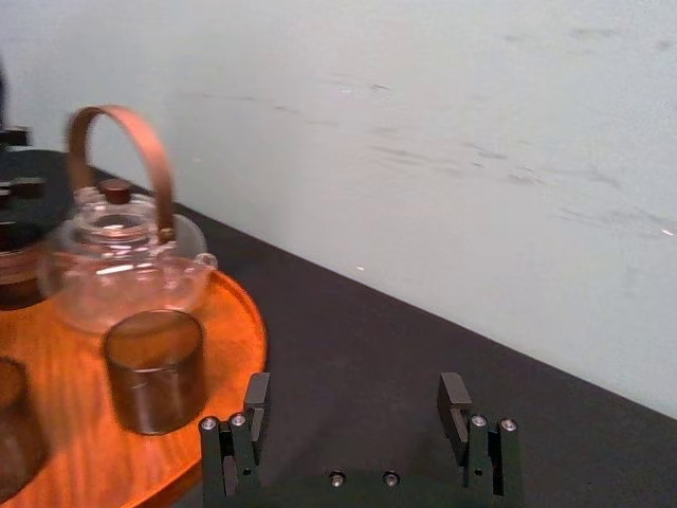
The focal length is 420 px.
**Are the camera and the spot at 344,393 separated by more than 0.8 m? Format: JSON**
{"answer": false}

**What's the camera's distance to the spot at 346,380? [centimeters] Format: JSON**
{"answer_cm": 35}

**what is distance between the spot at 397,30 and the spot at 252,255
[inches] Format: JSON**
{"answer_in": 12}

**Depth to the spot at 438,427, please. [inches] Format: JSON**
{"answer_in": 13}

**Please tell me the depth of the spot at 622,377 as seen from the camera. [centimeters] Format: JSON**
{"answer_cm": 38}

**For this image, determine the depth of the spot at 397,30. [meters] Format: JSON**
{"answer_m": 0.40}

